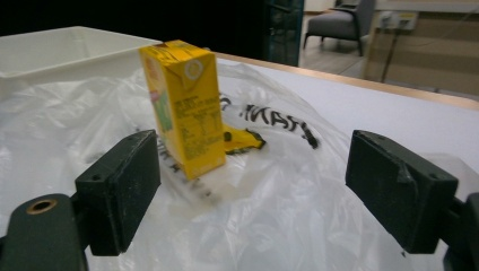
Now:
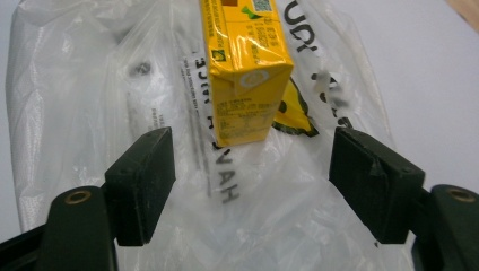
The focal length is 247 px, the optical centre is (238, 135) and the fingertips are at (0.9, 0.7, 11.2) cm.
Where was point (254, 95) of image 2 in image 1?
[199, 91]
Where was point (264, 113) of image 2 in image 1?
[212, 111]
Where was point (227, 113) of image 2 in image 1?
[184, 114]
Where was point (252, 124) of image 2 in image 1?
[207, 130]
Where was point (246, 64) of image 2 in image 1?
[184, 57]
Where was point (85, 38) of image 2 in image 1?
[46, 128]
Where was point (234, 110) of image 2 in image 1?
[188, 109]
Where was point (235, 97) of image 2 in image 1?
[186, 95]
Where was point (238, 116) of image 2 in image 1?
[193, 117]
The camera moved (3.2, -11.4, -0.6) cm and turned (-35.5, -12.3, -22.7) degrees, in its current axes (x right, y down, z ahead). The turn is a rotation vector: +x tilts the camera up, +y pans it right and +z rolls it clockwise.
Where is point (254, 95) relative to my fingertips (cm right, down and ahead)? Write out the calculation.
In image 1: (199, 91)
Lens distortion: small
Without the rotation = (199, 91) rotated by (35.5, 12.3, 22.7) degrees = (316, -119)
Parallax in y = -119 - 95 = -214 px
Pixels from centre = -119 - 135 = -254 px
Depth = (focal length × move down - pixels from centre × move ahead) / parallax = (247 × (-11.4) - (-254) × (-0.6)) / (-214) = (-2815.8 - 152.4) / (-214) = -2968.2 / (-214) = 13.9 cm
Right of the camera = (x - centre x) × depth / focal length = (254 - 238) × 13.9 / 247 = 0.9 cm
Down from the camera = (y - centre y) × depth / focal length = (95 - 135) × 13.9 / 247 = -2.3 cm
From the fingertips = (right, down, depth) - fingertips = (0.9, -2.3, 13.9) - (0.9, 0.7, 11.2) = (0.0, -3.0, 2.7) cm
Between the fingers? no
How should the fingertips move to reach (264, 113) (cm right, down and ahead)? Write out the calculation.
In image 1: (212, 111)
Lens distortion: small
Without the rotation = (212, 111) rotated by (35.5, 12.3, 22.7) degrees = (319, -76)
Parallax in y = -76 - 113 = -189 px
Pixels from centre = -76 - 135 = -211 px
Depth = (focal length × move down - pixels from centre × move ahead) / parallax = (247 × (-11.4) - (-211) × (-0.6)) / (-189) = (-2815.8 - 126.6) / (-189) = -2942.4 / (-189) = 15.6 cm
Right of the camera = (x - centre x) × depth / focal length = (264 - 238) × 15.6 / 247 = 1.6 cm
Down from the camera = (y - centre y) × depth / focal length = (113 - 135) × 15.6 / 247 = -1.4 cm
From the fingertips = (right, down, depth) - fingertips = (1.6, -1.4, 15.6) - (0.9, 0.7, 11.2) = (0.7, -2.1, 4.4) cm
Between the fingers? no
